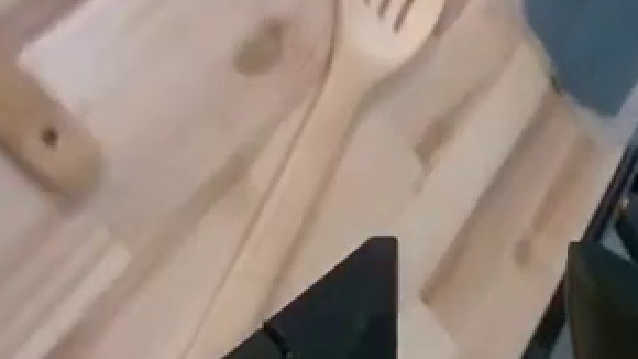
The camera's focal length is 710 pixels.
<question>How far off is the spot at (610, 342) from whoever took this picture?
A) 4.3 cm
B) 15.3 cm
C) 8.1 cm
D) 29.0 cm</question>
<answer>C</answer>
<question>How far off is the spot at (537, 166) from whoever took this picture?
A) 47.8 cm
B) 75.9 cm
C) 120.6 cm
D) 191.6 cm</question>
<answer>A</answer>
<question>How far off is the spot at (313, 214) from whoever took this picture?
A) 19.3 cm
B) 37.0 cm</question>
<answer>B</answer>
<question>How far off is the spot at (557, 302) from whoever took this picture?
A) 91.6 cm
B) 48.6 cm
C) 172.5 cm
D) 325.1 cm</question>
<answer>B</answer>
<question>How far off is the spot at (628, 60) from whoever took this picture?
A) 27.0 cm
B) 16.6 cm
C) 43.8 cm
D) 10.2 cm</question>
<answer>C</answer>
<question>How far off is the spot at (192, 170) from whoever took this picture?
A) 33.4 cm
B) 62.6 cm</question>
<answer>A</answer>
